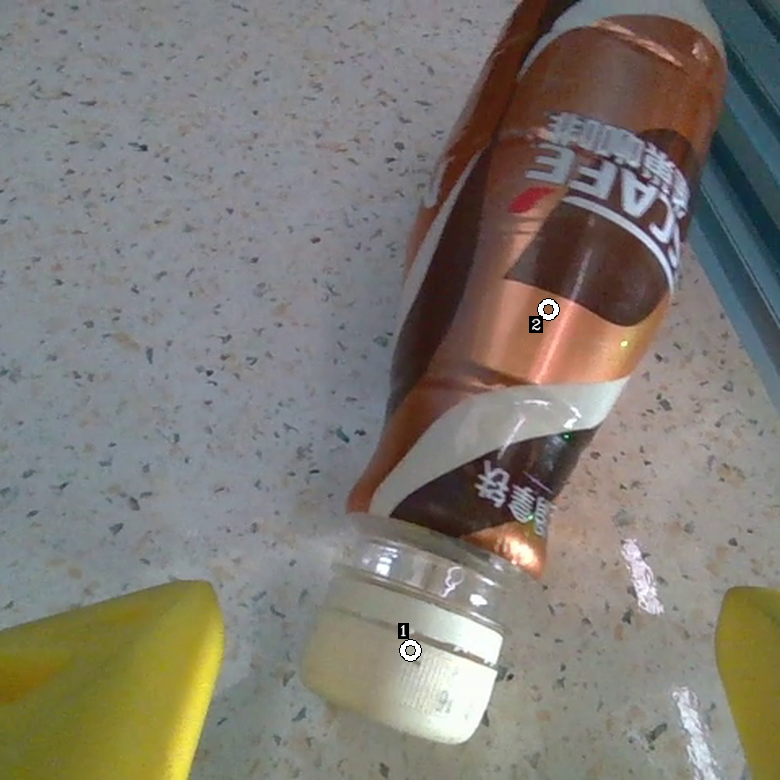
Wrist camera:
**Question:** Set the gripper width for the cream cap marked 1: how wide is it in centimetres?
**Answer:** 1.9 centimeters

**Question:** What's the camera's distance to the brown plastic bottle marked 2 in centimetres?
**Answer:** 10.6 centimeters

